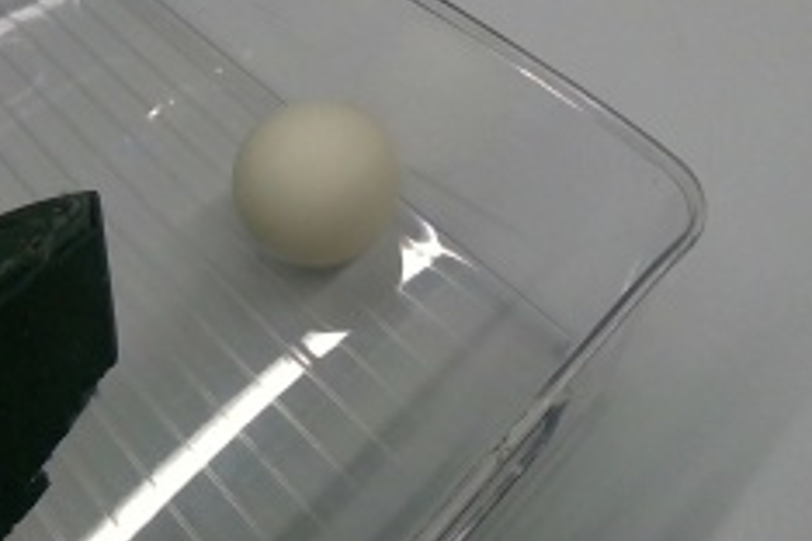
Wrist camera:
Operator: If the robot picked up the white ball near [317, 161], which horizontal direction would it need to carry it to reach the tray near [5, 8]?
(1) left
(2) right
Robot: 1
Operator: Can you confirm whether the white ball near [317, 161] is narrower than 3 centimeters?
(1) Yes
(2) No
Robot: 2
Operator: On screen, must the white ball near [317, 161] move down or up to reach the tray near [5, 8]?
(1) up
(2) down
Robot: 1
